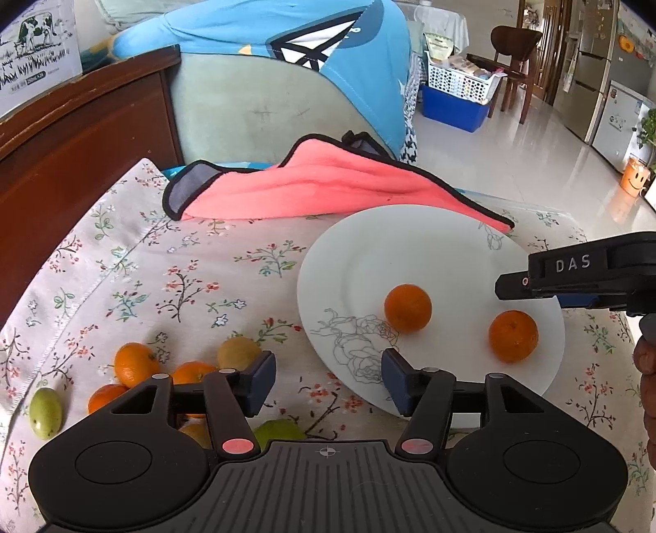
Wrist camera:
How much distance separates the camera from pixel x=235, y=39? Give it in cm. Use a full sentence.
In this image, the depth of pixel x=235, y=39 is roughly 26.4 cm.

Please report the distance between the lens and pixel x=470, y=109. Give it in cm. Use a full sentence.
The camera's distance to pixel x=470, y=109 comes out to 133.1 cm.

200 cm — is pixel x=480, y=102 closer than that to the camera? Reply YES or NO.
YES

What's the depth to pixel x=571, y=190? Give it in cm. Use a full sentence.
Pixel x=571, y=190 appears at a camera distance of 112.8 cm.

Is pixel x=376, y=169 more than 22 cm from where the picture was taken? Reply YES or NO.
YES

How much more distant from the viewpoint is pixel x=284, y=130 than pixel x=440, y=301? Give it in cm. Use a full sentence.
The depth gap between pixel x=440, y=301 and the farther pixel x=284, y=130 is 13.5 cm.

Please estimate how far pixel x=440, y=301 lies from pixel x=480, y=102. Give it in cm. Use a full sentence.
Measured in 3D, the distance from pixel x=440, y=301 to pixel x=480, y=102 is 159.4 cm.

